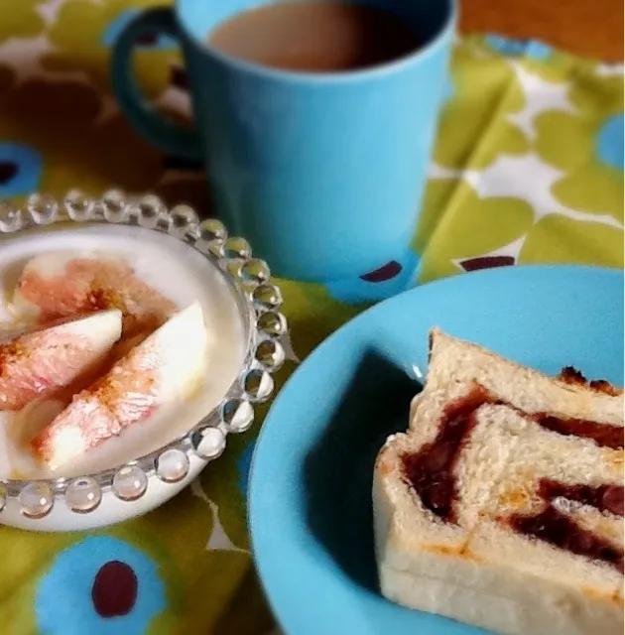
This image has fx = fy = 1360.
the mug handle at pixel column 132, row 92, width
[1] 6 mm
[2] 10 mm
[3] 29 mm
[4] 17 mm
[3] 29 mm
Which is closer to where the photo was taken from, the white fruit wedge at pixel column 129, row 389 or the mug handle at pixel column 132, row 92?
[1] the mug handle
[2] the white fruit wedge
[2] the white fruit wedge
